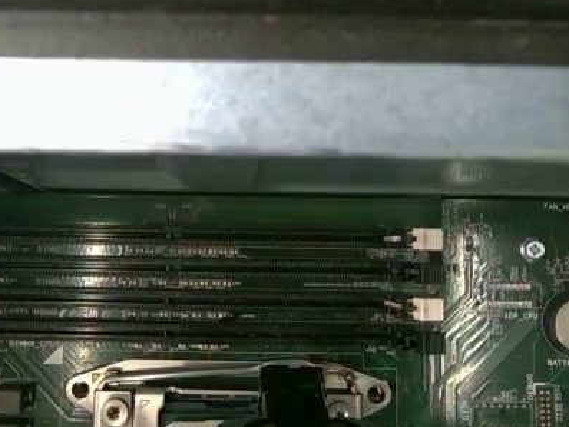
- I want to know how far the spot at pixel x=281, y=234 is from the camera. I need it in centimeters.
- About 18.6 cm
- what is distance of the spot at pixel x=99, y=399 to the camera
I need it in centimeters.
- About 17.8 cm
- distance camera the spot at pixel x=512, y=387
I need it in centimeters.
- About 19.0 cm
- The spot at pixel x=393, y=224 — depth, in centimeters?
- About 18.8 cm
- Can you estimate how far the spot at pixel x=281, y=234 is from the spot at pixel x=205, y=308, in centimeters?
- About 3.4 cm
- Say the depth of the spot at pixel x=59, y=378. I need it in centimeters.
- About 18.1 cm
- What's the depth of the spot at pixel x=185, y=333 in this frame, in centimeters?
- About 18.3 cm
